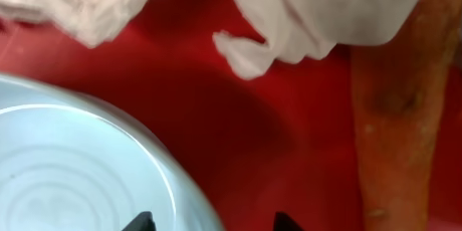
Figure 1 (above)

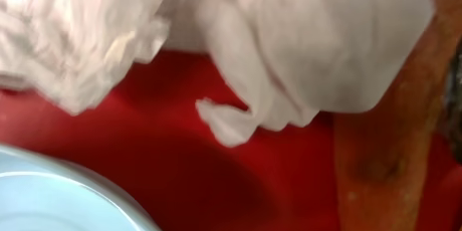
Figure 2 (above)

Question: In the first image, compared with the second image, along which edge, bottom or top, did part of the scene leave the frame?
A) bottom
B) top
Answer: B

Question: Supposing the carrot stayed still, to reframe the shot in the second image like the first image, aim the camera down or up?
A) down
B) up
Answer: A

